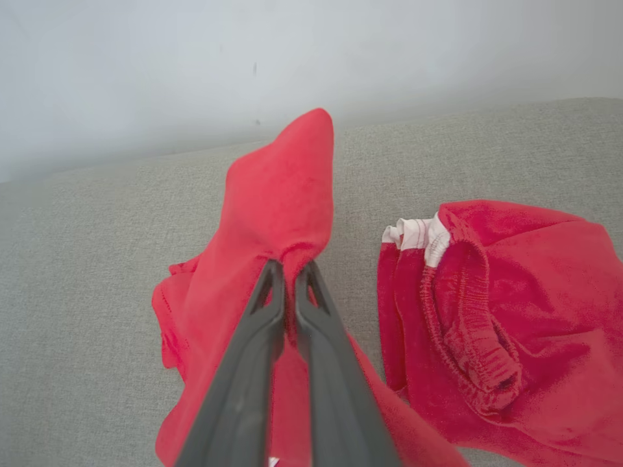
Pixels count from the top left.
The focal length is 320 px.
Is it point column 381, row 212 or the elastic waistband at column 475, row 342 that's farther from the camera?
point column 381, row 212
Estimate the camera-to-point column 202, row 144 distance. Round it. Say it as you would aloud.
fifty-four centimetres
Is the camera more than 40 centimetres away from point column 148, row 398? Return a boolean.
false
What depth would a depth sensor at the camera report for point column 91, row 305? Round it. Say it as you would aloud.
twenty-nine centimetres
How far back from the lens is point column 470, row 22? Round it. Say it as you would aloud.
thirty-three centimetres
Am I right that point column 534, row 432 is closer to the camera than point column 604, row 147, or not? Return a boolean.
true
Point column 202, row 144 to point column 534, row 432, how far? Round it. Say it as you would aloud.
fifty-four centimetres
